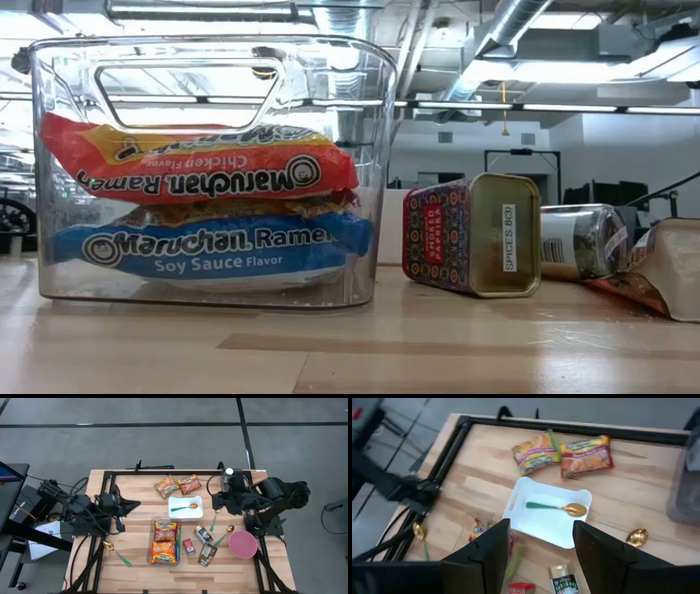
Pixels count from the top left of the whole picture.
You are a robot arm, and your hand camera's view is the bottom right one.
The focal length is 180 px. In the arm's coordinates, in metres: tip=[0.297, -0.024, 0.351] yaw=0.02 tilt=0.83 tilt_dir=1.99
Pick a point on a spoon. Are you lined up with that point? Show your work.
Spoon: pixel (557, 507)
Going straight down, the gripper lands at: (590, 558)
Gap right in the picture ≈ -0.067 m
Gap up in the picture ≈ 0.131 m
Picture right, in the arm's axes = (cos(yaw), sin(yaw)) = (cos(0.02), sin(0.02)) = (1.000, 0.020)
Picture up, in the arm's axes = (-sin(yaw), cos(yaw)) = (-0.020, 1.000)
Move = gap right · picture right + gap up · picture up = -0.067 · (1.000, 0.020) + 0.131 · (-0.020, 1.000) = (-0.070, 0.130) m
Goal = tip + move = (0.297, -0.024) + (-0.070, 0.130) = (0.227, 0.106) m
Length of the move = √((-0.070)² + 0.130²) = 0.148 m
Lined up (within 0.02 m)? 0.148 ≥ 0.02, so no
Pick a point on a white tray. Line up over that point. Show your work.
White tray: pixel (521, 496)
Going straight down, the gripper lands at: (590, 558)
Gap right in the picture ≈ -0.161 m
Gap up in the picture ≈ 0.165 m
Picture right, in the arm's axes = (cos(yaw), sin(yaw)) = (cos(0.02), sin(0.02)) = (1.000, 0.020)
Picture up, in the arm's axes = (-sin(yaw), cos(yaw)) = (-0.020, 1.000)
Move = gap right · picture right + gap up · picture up = -0.161 · (1.000, 0.020) + 0.165 · (-0.020, 1.000) = (-0.164, 0.162) m
Goal = tip + move = (0.297, -0.024) + (-0.164, 0.162) = (0.133, 0.138) m
Length of the move = √((-0.164)² + 0.162²) = 0.231 m
Lined up already (within 0.02 m)? 0.231 ≥ 0.02, so no
